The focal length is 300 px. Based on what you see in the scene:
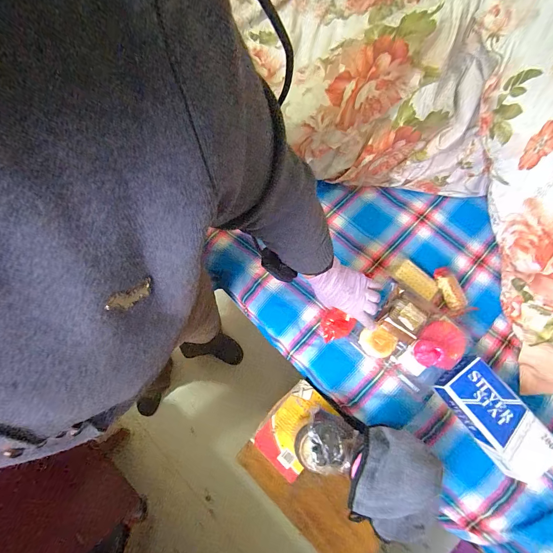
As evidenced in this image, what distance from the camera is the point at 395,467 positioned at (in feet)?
1.497

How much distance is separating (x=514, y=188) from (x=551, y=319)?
0.256m

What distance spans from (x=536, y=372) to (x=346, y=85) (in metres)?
0.630

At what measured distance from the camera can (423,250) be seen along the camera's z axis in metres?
0.684

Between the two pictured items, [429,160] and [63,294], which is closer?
[63,294]

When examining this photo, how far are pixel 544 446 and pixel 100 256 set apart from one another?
71.6 cm

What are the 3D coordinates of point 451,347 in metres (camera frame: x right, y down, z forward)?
(0.298, 0.122, 0.508)

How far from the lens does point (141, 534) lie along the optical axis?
92.5 cm

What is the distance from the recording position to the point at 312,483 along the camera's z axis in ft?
2.208

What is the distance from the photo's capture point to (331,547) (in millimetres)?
628

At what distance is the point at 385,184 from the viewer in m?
0.716

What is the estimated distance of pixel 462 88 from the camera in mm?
538

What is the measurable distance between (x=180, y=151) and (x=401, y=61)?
1.694ft

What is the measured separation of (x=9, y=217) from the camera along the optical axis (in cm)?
11.7

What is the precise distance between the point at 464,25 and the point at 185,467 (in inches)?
52.70

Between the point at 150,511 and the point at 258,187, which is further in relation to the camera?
the point at 150,511

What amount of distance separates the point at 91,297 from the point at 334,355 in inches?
20.99

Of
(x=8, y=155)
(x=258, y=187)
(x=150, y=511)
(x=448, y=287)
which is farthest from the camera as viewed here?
(x=150, y=511)

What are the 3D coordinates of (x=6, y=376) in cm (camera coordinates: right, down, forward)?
(-14.6, 5.5, 15.8)

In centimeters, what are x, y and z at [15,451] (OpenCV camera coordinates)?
(-17.9, 12.1, 19.8)

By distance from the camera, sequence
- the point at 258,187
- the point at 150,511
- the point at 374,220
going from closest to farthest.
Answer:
the point at 258,187, the point at 374,220, the point at 150,511

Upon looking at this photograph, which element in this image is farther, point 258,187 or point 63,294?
point 258,187

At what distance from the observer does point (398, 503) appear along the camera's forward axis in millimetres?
441
